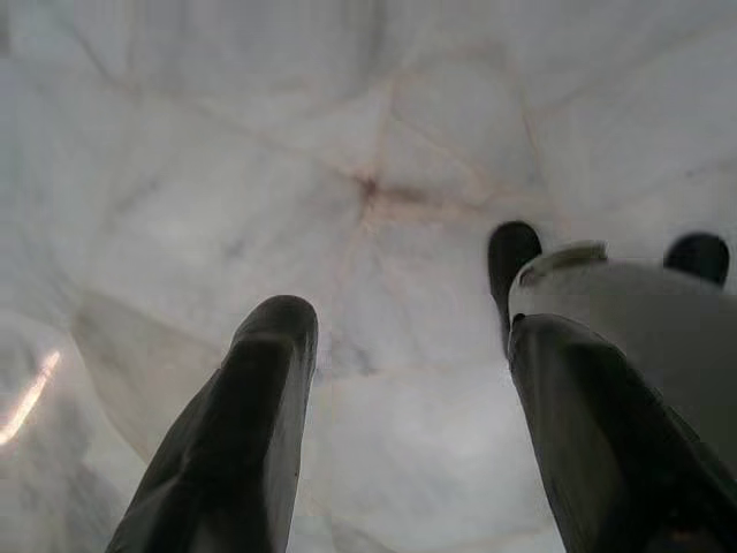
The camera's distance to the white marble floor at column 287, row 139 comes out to 25.7 inches.
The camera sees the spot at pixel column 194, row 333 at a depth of 28.6 inches.
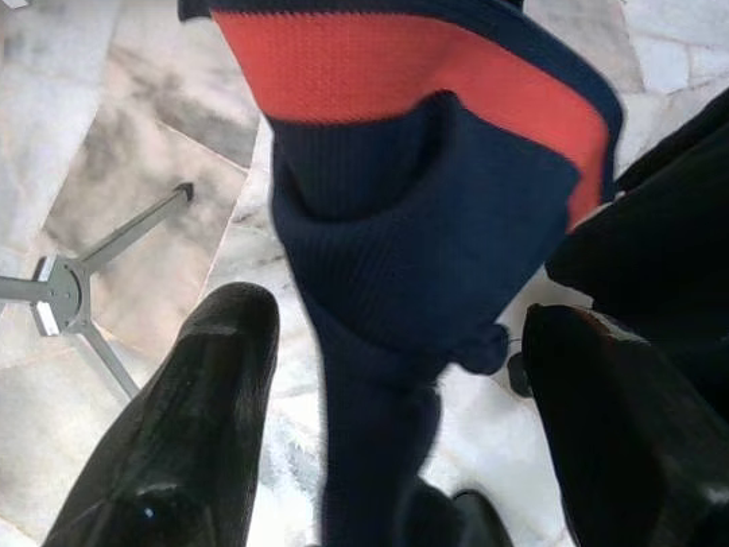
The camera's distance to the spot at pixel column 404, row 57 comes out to 2.7 inches.
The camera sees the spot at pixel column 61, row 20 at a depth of 39.3 inches.
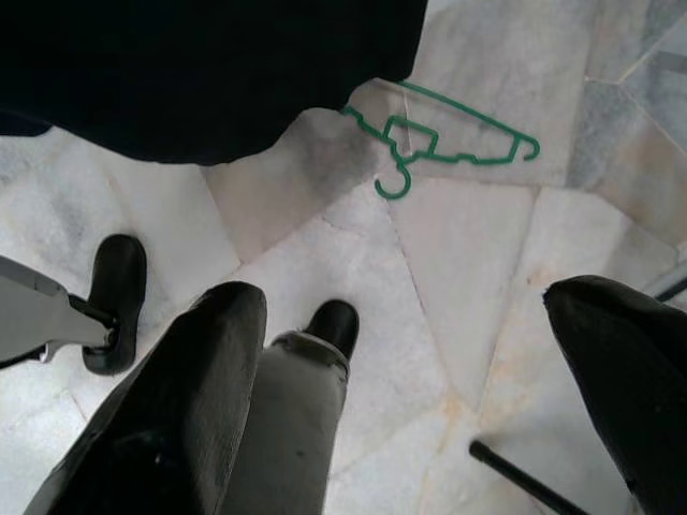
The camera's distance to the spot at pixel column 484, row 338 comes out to 25.3 inches.
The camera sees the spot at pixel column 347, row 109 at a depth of 24.5 inches.
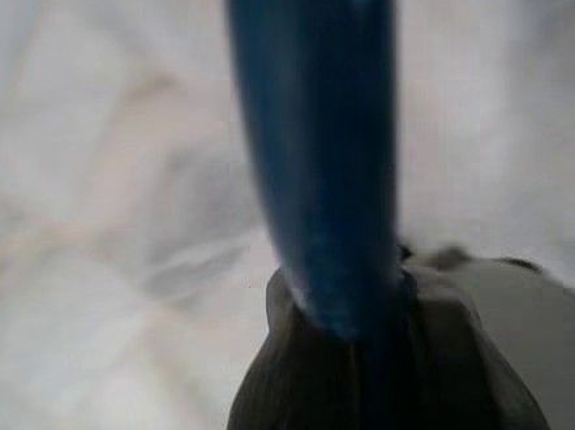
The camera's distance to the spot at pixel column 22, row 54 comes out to 30.7 inches.
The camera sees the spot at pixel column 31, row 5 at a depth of 30.7 inches.
